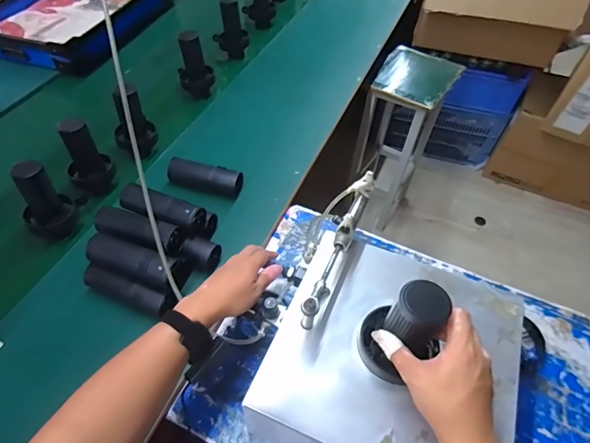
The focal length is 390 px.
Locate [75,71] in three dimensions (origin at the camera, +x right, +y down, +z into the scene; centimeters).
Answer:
(-65.8, -44.3, 115.3)

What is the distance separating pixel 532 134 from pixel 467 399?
1.733 m

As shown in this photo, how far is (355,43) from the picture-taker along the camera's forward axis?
4.594ft

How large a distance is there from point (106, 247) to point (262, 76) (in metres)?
0.758

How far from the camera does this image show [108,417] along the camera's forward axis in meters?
0.384

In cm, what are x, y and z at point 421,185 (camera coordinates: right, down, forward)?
(61.6, -16.9, 197.9)

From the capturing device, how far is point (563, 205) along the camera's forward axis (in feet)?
6.410

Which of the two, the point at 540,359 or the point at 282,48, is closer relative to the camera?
the point at 540,359

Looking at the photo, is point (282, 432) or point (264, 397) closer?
point (264, 397)

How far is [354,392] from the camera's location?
1.538 ft

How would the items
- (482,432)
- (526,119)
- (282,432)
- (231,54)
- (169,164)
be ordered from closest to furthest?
(482,432), (282,432), (169,164), (231,54), (526,119)

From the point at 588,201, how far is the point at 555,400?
1.601 metres

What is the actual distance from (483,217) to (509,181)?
0.323 m

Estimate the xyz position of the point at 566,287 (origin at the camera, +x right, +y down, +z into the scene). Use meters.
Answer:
(1.084, 0.271, 1.631)

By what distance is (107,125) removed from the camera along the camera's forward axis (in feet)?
3.116

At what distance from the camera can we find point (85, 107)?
1122 mm

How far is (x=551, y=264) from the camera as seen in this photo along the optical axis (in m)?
1.714

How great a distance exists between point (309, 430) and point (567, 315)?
22.54 inches

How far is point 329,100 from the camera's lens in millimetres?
1120

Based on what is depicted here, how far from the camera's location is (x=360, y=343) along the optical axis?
0.505 m

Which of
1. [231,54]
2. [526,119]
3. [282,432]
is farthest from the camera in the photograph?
[526,119]

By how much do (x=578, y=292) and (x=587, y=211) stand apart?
1.625ft

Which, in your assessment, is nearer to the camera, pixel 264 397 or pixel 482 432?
pixel 482 432
